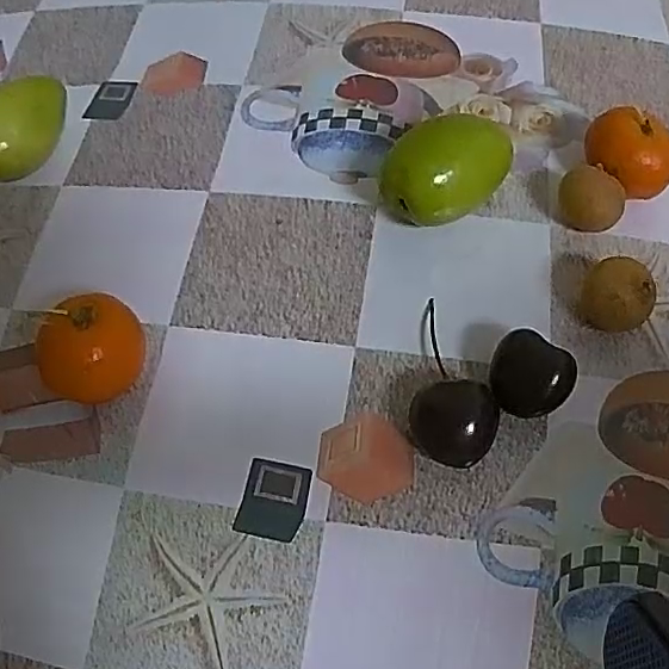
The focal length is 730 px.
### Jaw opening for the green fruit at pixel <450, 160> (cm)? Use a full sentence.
The green fruit at pixel <450, 160> is roughly 3.6 centimetres across.

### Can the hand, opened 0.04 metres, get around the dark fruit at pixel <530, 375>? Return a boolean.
True

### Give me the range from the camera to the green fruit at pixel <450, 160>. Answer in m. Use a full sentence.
From the lens, the green fruit at pixel <450, 160> is about 0.240 metres away.

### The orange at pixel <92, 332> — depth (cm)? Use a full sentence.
The distance from the camera to the orange at pixel <92, 332> is 22.6 centimetres.

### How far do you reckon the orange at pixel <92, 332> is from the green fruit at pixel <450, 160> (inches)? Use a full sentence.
Between the orange at pixel <92, 332> and the green fruit at pixel <450, 160>, the distance is 5.2 inches.

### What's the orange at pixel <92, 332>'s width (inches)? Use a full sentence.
To grasp the orange at pixel <92, 332>, the gripper must open about 1.4 inches.

